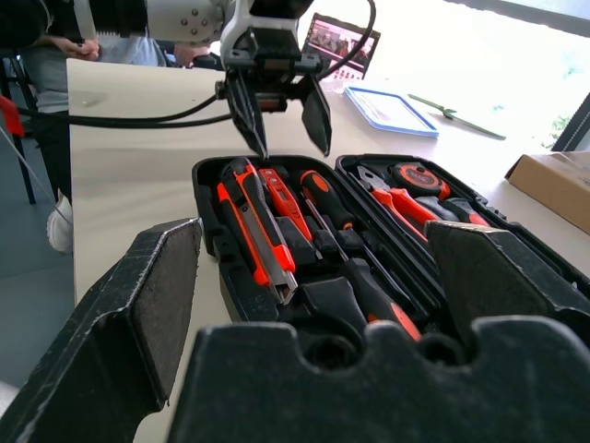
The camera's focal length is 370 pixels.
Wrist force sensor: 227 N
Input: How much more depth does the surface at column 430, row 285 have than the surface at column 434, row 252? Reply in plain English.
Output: Close to 15.0cm.
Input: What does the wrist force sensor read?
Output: 227 N
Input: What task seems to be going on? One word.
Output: Grasping
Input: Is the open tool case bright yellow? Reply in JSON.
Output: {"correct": false, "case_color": "black"}
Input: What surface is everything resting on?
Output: A light-coloured tabletop
